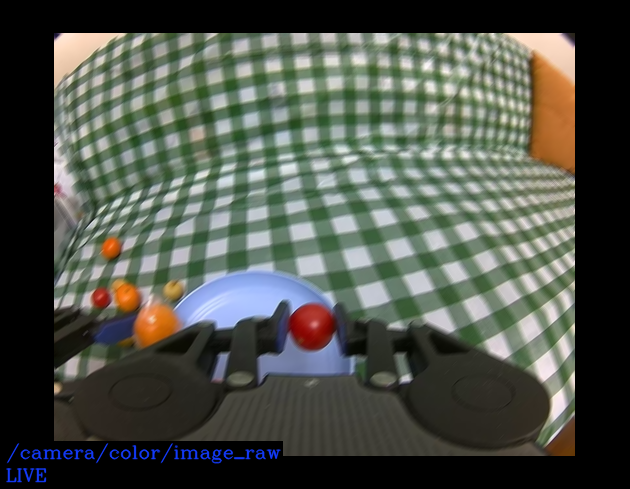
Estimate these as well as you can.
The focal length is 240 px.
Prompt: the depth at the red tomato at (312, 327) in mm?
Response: 127

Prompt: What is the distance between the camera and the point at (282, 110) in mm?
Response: 455

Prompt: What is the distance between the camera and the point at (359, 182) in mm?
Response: 418

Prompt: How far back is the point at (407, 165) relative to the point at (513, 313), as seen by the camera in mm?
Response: 232

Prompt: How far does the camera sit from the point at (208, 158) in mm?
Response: 482

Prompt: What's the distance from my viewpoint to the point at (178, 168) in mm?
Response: 471

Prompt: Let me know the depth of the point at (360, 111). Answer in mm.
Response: 480

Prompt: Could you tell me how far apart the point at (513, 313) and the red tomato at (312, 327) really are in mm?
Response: 273

